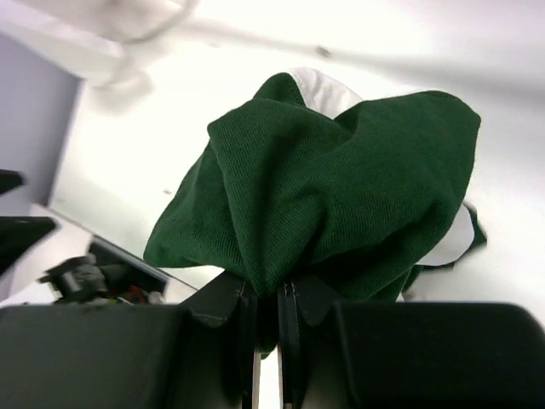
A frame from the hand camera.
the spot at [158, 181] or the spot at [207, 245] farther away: The spot at [158, 181]
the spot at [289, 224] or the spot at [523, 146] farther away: The spot at [523, 146]
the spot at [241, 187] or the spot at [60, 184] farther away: The spot at [60, 184]
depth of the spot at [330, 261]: 0.112 m
